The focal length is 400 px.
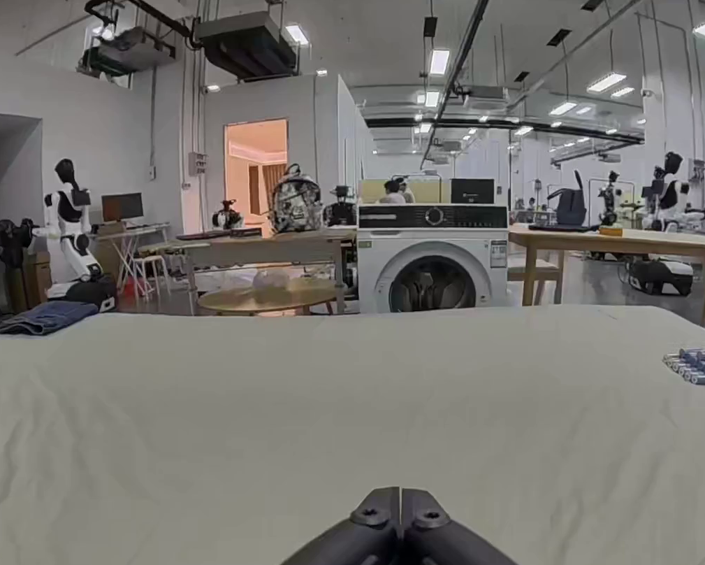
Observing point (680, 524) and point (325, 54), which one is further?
point (325, 54)

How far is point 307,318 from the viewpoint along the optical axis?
1.024m

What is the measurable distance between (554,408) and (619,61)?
347.13 inches

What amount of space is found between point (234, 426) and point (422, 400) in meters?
0.271

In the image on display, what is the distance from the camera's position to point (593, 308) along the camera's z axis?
0.969 meters

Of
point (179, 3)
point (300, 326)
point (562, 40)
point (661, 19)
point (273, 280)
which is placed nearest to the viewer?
point (300, 326)

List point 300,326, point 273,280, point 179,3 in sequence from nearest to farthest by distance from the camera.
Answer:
point 300,326 → point 273,280 → point 179,3

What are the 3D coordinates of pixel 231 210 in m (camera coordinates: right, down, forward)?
(-1.211, -0.728, 3.848)

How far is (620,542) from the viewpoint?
243mm

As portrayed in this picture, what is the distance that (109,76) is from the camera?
5.347m

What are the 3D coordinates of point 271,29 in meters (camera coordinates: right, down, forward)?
(-1.230, -3.596, 4.928)

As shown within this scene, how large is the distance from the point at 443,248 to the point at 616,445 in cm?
117.0

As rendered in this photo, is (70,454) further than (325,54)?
No

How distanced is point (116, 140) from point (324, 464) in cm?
654.9

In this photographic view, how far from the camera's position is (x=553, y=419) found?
1.520 feet

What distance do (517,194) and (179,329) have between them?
8023mm

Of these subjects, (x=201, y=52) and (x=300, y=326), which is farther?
(x=201, y=52)

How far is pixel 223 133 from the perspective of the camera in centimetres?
648.2

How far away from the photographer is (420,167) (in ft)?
27.058

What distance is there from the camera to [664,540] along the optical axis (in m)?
0.226

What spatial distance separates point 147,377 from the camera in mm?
664

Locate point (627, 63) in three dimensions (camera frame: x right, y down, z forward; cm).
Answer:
(521.2, -450.4, 581.1)

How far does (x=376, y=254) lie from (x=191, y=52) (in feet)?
20.690
